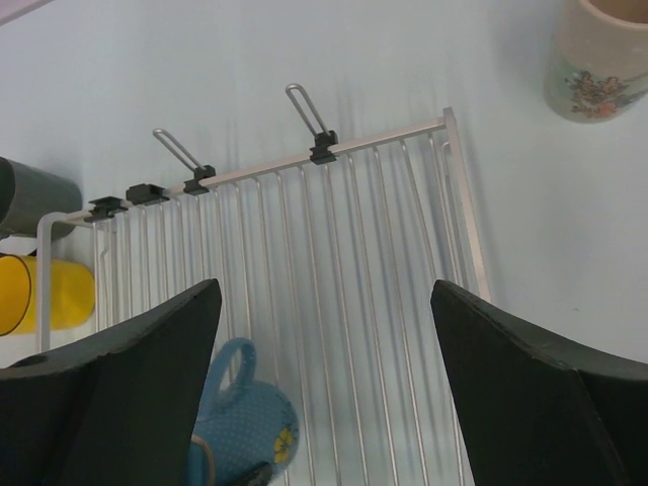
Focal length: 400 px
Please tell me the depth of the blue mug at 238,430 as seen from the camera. 10.7 inches, roughly.
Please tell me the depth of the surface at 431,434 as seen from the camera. 13.4 inches, roughly.
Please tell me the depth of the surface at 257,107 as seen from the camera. 17.4 inches, roughly.
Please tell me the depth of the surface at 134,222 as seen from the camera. 19.0 inches, roughly.
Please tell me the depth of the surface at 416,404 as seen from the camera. 13.6 inches, roughly.
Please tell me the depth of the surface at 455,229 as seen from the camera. 13.9 inches, roughly.
